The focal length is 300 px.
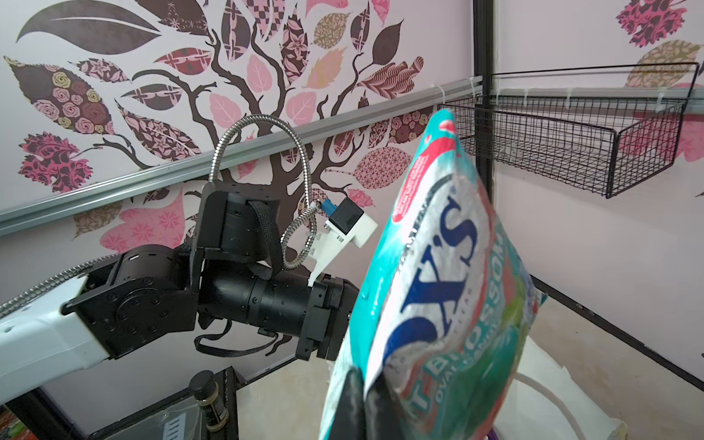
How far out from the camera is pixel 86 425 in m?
0.635

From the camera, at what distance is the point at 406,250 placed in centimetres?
9.1

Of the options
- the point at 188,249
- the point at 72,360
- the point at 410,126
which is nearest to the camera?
the point at 72,360

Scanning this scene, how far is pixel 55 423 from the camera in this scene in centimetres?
58.4

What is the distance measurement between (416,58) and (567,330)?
625 millimetres

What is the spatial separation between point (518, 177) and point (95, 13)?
0.853m

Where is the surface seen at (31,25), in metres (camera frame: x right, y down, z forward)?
(-0.433, -0.245, 0.423)

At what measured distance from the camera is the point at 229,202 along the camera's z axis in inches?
10.89

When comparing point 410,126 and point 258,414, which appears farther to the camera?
point 410,126

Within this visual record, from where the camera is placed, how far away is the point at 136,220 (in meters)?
0.549

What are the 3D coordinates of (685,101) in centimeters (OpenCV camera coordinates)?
(46.0, -15.1, 38.9)

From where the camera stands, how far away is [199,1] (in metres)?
0.481

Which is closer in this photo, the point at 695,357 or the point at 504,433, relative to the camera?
the point at 504,433

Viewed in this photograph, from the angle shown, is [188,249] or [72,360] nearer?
[72,360]

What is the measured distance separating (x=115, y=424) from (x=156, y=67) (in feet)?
2.169

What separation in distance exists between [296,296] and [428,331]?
0.225 meters

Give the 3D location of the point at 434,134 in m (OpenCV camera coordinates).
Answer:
(0.029, -0.028, 0.103)

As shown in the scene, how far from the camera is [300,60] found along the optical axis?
562 millimetres

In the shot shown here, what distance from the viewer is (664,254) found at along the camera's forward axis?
500 millimetres

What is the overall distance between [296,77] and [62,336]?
19.04 inches

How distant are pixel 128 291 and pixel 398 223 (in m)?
0.249

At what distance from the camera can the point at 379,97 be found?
642 mm

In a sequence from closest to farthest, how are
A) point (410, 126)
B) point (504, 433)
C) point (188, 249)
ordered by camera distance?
point (188, 249) < point (504, 433) < point (410, 126)
